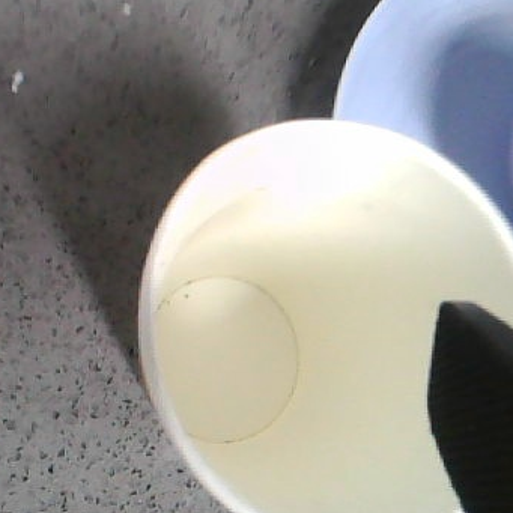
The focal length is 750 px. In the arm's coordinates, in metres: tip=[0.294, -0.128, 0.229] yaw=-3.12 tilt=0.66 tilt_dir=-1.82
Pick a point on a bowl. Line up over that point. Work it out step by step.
Bowl: at (312, 245)
Where the gripper would land: (173, 360)
Gap right in the picture ≈ 0.050 m
Gap up in the picture ≈ 0.033 m
Picture right, in the arm's axes = (cos(yaw), sin(yaw)) = (cos(-3.12), sin(-3.12)) = (-1.000, -0.022)
Picture up, in the arm's axes = (-sin(yaw), cos(yaw)) = (0.022, -1.000)
Move = gap right * picture right + gap up * picture up = 0.050 * (-1.000, -0.022) + 0.033 * (0.022, -1.000) = (-0.049, -0.034) m
Goal = tip + move = (0.294, -0.128) + (-0.049, -0.034) = (0.245, -0.162) m
Distance to move = sqrt((-0.049)^2 + (-0.034)^2) = 0.060 m
Lined up already (within 0.02 m)? 0.060 >= 0.02, so no
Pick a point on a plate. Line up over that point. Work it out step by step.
Plate: at (446, 57)
Where the gripper would land: (173, 360)
Gap right in the picture ≈ 0.134 m
Gap up in the picture ≈ 0.125 m
Picture right, in the arm's axes = (cos(yaw), sin(yaw)) = (cos(-3.12), sin(-3.12)) = (-1.000, -0.022)
Picture up, in the arm's axes = (-sin(yaw), cos(yaw)) = (0.022, -1.000)
Move = gap right * picture right + gap up * picture up = 0.134 * (-1.000, -0.022) + 0.125 * (0.022, -1.000) = (-0.131, -0.128) m
Goal = tip + move = (0.294, -0.128) + (-0.131, -0.128) = (0.163, -0.256) m
Distance to move = sqrt((-0.131)^2 + (-0.128)^2) = 0.183 m
Lined up already (within 0.02 m)? 0.183 >= 0.02, so no
